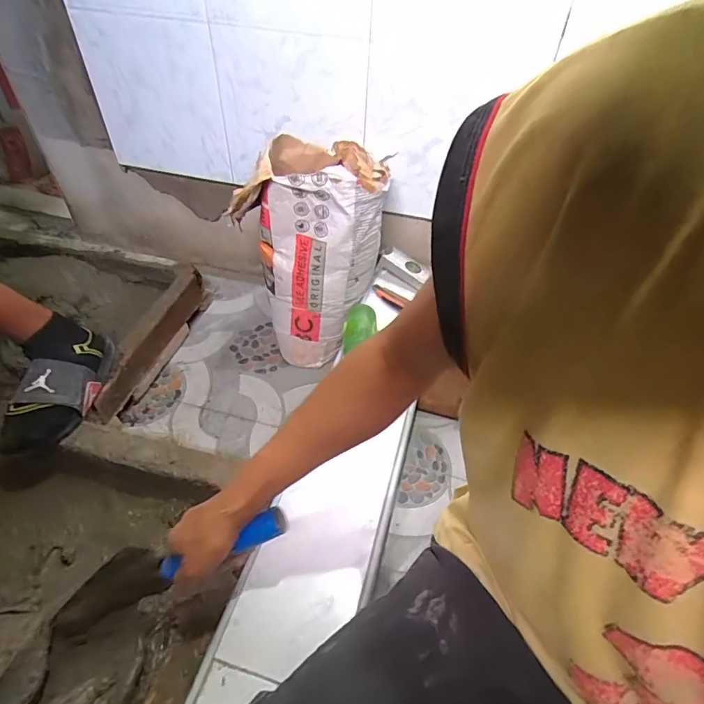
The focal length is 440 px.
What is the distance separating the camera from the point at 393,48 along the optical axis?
79.5 centimetres

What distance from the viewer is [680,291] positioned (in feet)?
0.50

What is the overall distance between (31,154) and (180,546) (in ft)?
4.75

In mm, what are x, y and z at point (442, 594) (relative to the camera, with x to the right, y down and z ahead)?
(80, 214, 392)

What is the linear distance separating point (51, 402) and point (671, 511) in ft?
2.55

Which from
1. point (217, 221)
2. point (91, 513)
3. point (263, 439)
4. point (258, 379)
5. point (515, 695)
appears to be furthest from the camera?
point (217, 221)

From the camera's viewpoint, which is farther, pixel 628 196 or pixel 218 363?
pixel 218 363

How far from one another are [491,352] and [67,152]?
1.15 metres

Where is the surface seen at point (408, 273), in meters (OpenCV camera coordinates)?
(0.118, -0.165, 0.937)

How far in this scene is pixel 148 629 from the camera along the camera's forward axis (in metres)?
0.58

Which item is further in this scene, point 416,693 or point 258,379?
point 258,379

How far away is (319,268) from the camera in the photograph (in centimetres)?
81.3

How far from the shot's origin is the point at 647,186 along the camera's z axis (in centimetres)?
15.6

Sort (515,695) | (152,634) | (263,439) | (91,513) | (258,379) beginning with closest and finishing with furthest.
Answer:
(515,695) → (152,634) → (91,513) → (263,439) → (258,379)

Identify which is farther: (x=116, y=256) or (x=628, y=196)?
(x=116, y=256)

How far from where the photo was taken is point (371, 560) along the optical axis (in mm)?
572

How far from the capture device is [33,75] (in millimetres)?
936

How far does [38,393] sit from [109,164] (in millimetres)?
612

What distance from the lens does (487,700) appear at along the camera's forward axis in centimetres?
33.7

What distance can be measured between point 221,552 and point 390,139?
0.77 m

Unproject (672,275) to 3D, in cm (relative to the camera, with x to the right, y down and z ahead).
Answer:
(11.2, -2.7, 15.5)

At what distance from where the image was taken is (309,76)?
80.2 cm

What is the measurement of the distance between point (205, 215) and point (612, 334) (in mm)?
1048
